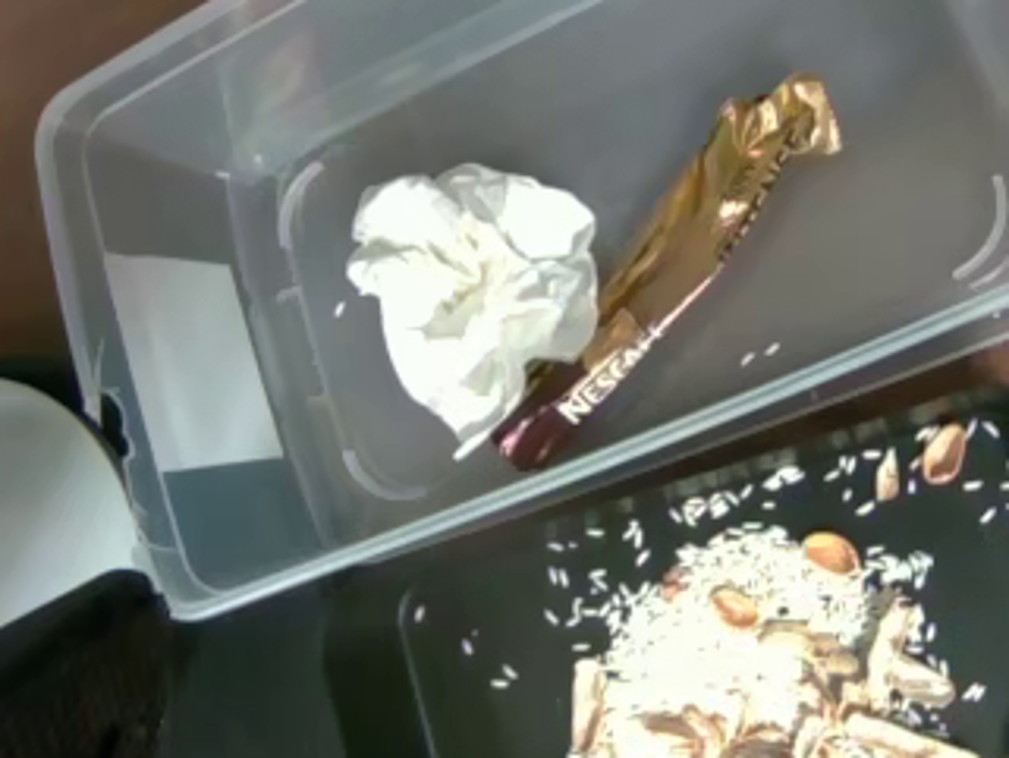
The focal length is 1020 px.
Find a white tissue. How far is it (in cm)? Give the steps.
Pixel: (473, 262)
Opposite edges: (387, 346), (573, 197)
Apparent size = √((573 − 387)² + (346 − 197)²) = 238 px
True size ≈ 8.4 cm
Distance from the camera = focal length × true size / apparent size = 1020 × 8.4 / 238 = 36.0 cm
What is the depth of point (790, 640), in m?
0.354
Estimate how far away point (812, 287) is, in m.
0.368
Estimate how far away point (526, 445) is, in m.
0.362
